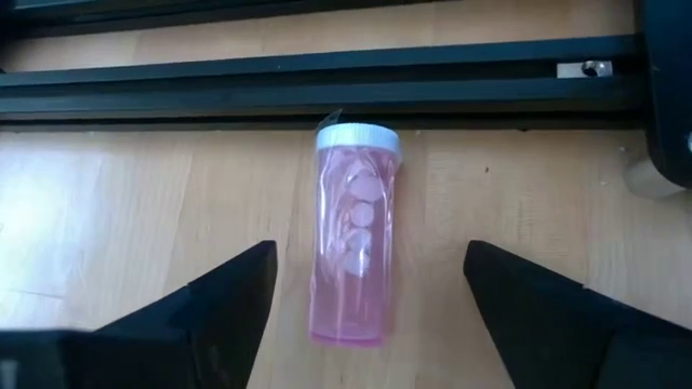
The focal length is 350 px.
Q1. Camera view: the white cap at column 347, row 134 left or right of the gripper?
A1. Looks like left.

Q2. At what distance from the camera does the pink bottle at column 359, row 151 appear? (in millimetres)
A2. Depth: 106 millimeters.

Q3. How should I move — left/right, up/down — so the gripper aims at the pink bottle at column 359, row 151? (in millimetres)
A3. The offset is 7 millimeters to the left and 30 millimeters up.

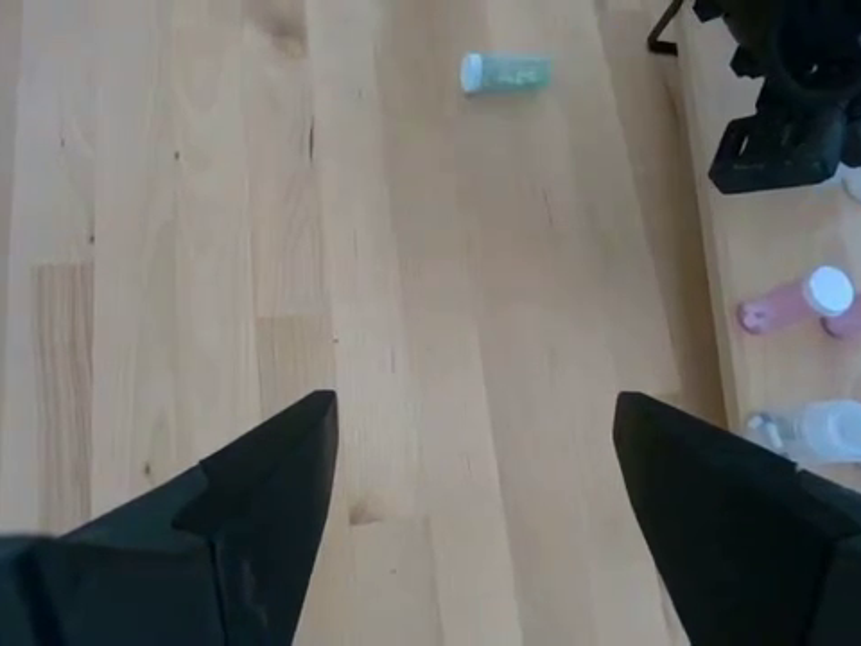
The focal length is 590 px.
Q4. Camera view: the white translucent bottle at column 826, row 431 left or right of the gripper?
A4. Looks like right.

Q5. At what distance from the camera does the white translucent bottle at column 826, row 431 appear? (in millimetres)
A5. Depth: 301 millimeters.

